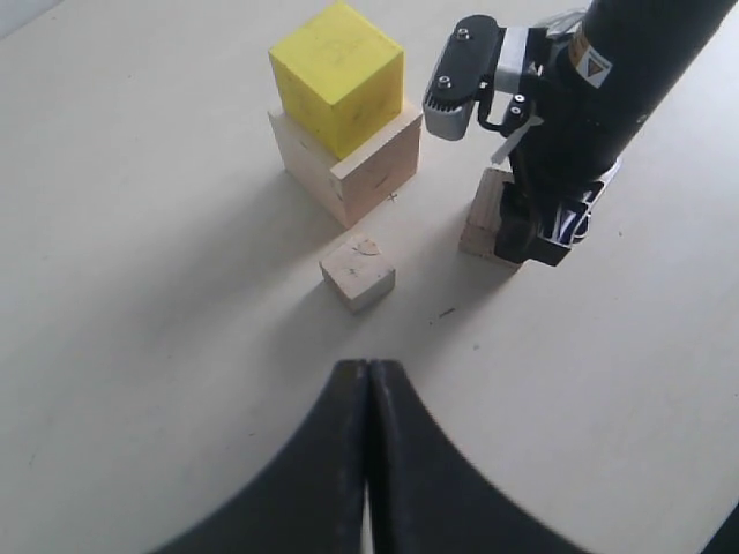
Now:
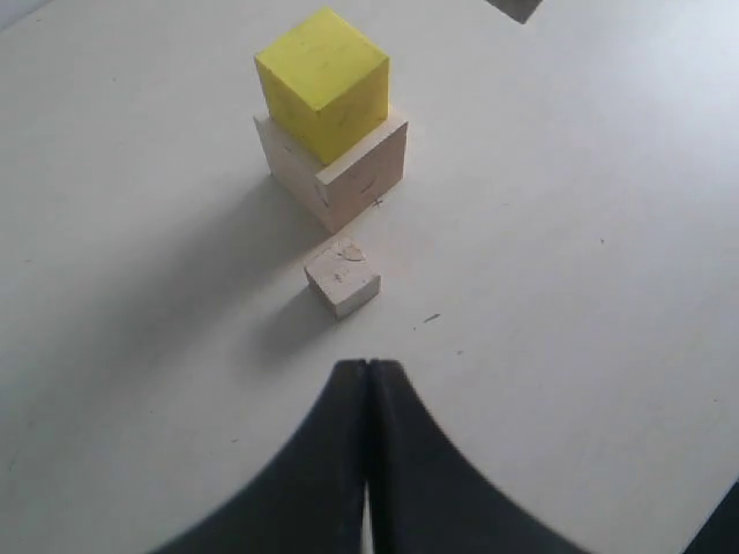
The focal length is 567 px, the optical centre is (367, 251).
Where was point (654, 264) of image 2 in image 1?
[673, 257]
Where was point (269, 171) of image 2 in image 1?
[283, 167]
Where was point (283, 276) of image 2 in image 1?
[298, 271]
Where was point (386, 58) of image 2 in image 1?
[400, 51]
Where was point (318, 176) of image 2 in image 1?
[332, 170]
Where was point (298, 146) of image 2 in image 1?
[312, 140]
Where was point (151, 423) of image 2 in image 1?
[170, 417]
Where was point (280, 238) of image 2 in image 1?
[294, 233]
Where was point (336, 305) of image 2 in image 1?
[352, 299]
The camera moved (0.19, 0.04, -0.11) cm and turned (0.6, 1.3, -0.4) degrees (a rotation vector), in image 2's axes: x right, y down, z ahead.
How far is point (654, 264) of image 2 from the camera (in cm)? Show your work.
In image 1: (673, 257)
Lens distortion: small
Corrected for the turn = (673, 257) rotated by (-0.6, -1.3, 0.4) degrees = (657, 265)
Shift in x = 657 - 654 = 3 px, too small to triangulate
Estimated depth ≈ 44.1 cm
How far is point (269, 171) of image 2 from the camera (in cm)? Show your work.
In image 1: (283, 167)
Lens distortion: small
Corrected for the turn = (283, 167) rotated by (-0.6, -1.3, 0.4) degrees = (271, 172)
Shift in x = 271 - 269 = 2 px, too small to triangulate
Estimated depth ≈ 47.9 cm
